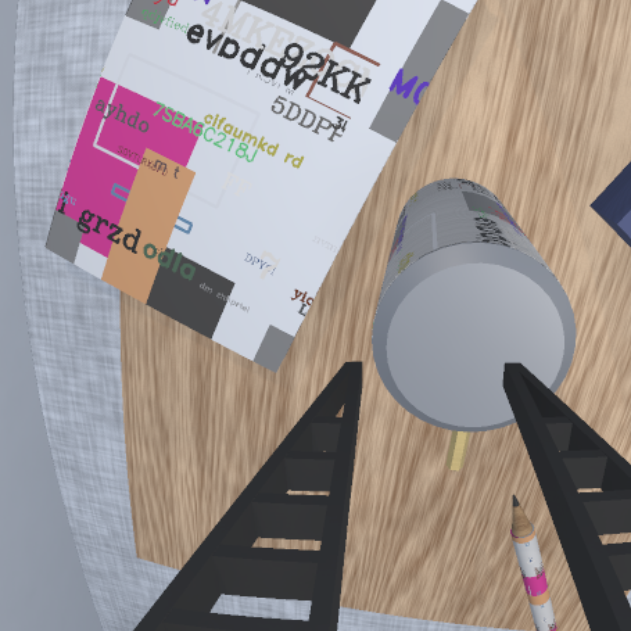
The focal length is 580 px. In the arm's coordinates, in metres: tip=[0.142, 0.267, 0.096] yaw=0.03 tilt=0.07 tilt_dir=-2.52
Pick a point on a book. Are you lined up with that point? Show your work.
Book: pixel (243, 150)
Going straight down, the gripper lands at: (433, 354)
Offset right in the picture ~ -0.083 m
Offset up in the picture ~ 0.042 m
Picture right, in the arm's axes = (cos(yaw), sin(yaw)) = (cos(0.03), sin(0.03)) = (1.000, 0.030)
Picture up, in the arm's axes = (-sin(yaw), cos(yaw)) = (-0.030, 1.000)
Move = offset right * picture right + offset up * picture up = -0.083 * (1.000, 0.030) + 0.042 * (-0.030, 1.000) = (-0.084, 0.040) m
Goal = tip + move = (0.142, 0.267) + (-0.084, 0.040) = (0.058, 0.307) m
Distance to move = sqrt((-0.084)**2 + 0.040**2) = 0.093 m
Lined up (within 0.02 m)? 0.093 >= 0.02, so no
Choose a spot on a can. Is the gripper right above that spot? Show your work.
Can: pixel (466, 309)
Going straight down, the gripper lands at: (433, 354)
Offset right in the picture ~ 0.007 m
Offset up in the picture ~ 0.012 m
Picture right, in the arm's axes = (cos(yaw), sin(yaw)) = (cos(0.03), sin(0.03)) = (1.000, 0.030)
Picture up, in the arm's axes = (-sin(yaw), cos(yaw)) = (-0.030, 1.000)
Move = offset right * picture right + offset up * picture up = 0.007 * (1.000, 0.030) + 0.012 * (-0.030, 1.000) = (0.007, 0.012) m
Goal = tip + move = (0.142, 0.267) + (0.007, 0.012) = (0.149, 0.279) m
Distance to move = sqrt(0.007**2 + 0.012**2) = 0.014 m
Lined up (within 0.02 m)? 0.014 < 0.02, so yes
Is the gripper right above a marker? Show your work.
Marker: pixel (533, 576)
Going straight down, the gripper lands at: (433, 354)
Offset right in the picture ~ 0.071 m
Offset up in the picture ~ -0.202 m
Picture right, in the arm's axes = (cos(yaw), sin(yaw)) = (cos(0.03), sin(0.03)) = (1.000, 0.030)
Picture up, in the arm's axes = (-sin(yaw), cos(yaw)) = (-0.030, 1.000)
Move = offset right * picture right + offset up * picture up = 0.071 * (1.000, 0.030) + (-0.202) * (-0.030, 1.000) = (0.077, -0.200) m
Goal = tip + move = (0.142, 0.267) + (0.077, -0.200) = (0.219, 0.067) m
Distance to move = sqrt(0.077**2 + (-0.200)**2) = 0.214 m
Lined up (within 0.02 m)? 0.214 >= 0.02, so no
